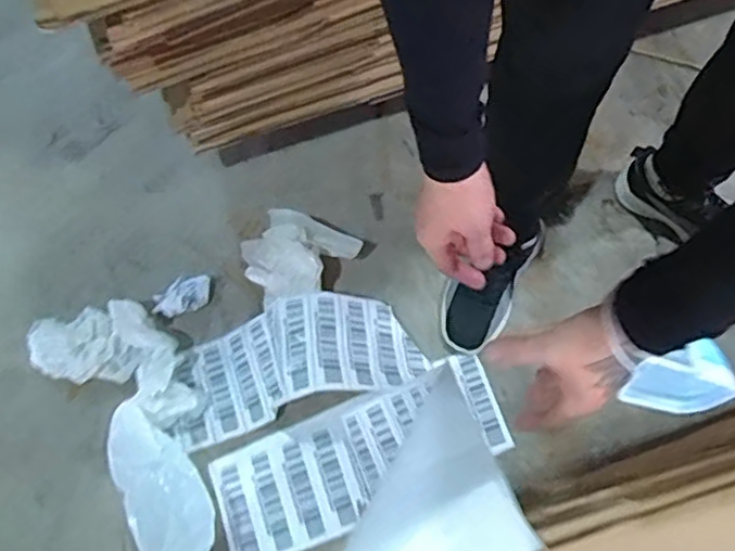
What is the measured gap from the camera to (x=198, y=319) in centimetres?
109.1

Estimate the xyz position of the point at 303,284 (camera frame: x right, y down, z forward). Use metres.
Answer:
(-0.094, 0.014, 1.000)

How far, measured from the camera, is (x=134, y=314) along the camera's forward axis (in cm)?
99.9

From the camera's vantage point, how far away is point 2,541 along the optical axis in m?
0.97

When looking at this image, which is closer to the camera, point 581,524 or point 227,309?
point 581,524

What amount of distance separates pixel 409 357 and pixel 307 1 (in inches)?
20.64

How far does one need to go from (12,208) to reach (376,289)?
25.42 inches

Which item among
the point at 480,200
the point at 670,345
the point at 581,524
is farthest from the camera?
the point at 480,200

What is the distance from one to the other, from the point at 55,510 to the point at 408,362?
0.55m

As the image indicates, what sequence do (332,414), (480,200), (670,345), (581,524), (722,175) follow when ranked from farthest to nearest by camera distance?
(332,414), (722,175), (480,200), (581,524), (670,345)

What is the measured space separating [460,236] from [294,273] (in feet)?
1.62

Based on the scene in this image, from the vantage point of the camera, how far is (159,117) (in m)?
1.24

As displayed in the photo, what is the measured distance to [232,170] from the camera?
119.5 centimetres

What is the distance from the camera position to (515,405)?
1.00 m

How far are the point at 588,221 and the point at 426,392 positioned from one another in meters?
0.47

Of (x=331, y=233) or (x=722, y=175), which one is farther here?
(x=331, y=233)

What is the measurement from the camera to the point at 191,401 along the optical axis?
3.276ft

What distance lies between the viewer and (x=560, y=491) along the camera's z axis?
831 millimetres

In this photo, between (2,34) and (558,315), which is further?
(2,34)

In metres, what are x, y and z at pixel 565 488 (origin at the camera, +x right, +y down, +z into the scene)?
(0.246, 0.266, 0.833)

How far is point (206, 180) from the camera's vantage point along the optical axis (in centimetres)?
119.8

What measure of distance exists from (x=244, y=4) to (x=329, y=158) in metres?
0.36

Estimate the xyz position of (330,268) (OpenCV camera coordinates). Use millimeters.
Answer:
(-59, -11, 1078)
